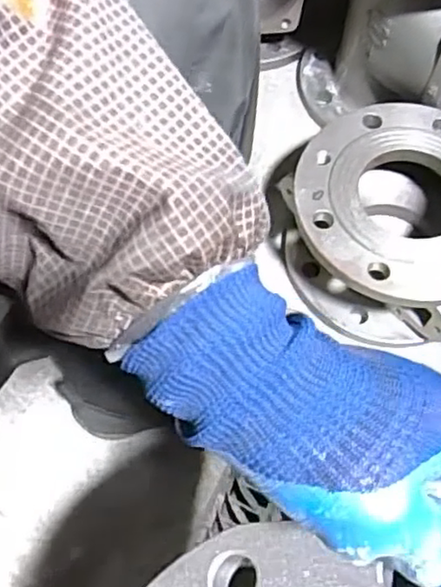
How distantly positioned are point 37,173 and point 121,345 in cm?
6.1

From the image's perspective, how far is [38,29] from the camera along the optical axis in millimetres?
198

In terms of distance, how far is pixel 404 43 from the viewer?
2.090ft

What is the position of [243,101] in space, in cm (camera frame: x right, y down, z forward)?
(0.9, -7.8, 26.7)

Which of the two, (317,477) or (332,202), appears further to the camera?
(332,202)

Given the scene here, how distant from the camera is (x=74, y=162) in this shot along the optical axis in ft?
0.587

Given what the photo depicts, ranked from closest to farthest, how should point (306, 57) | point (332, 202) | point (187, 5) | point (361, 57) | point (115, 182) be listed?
point (115, 182) → point (187, 5) → point (332, 202) → point (361, 57) → point (306, 57)

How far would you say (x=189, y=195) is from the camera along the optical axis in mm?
181

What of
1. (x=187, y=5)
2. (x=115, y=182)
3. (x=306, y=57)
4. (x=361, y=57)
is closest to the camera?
(x=115, y=182)

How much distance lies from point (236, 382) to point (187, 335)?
2.0 cm

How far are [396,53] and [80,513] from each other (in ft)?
1.769

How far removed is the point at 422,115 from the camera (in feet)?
2.043

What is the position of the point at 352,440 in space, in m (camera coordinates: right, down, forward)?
(0.039, 0.043, 0.190)

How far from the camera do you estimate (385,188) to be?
27.22 inches

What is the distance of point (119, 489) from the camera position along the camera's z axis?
607 mm

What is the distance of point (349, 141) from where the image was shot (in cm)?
61.5

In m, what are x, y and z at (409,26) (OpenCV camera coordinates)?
(0.180, -0.255, 0.615)

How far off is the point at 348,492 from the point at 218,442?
0.042m

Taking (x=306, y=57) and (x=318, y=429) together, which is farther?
(x=306, y=57)

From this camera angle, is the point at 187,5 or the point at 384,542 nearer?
the point at 384,542

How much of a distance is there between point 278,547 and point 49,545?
39.1 centimetres

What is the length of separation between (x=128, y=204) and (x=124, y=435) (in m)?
0.439

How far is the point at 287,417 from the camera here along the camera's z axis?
0.625ft
